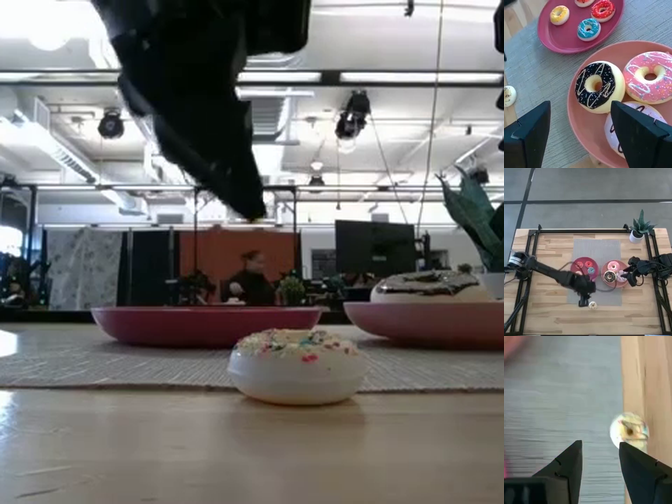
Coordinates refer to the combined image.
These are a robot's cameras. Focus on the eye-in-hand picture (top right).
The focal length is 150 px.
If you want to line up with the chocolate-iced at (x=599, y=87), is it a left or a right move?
Right.
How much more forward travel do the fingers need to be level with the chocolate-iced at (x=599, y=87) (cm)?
Approx. 12.1 cm.
